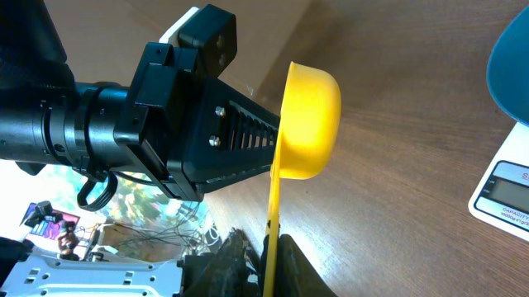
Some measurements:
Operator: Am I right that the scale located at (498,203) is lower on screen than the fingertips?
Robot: No.
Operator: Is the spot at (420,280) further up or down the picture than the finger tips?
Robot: Down.
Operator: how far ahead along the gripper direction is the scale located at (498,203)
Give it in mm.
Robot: ~144 millimeters.
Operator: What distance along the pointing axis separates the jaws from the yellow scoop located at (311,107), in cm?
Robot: ~5.1 centimeters.
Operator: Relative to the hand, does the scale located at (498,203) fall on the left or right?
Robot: Right.
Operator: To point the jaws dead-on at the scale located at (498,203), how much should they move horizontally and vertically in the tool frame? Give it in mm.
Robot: 230 millimeters right; 86 millimeters down.
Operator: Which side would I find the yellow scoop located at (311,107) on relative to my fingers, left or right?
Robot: Right.
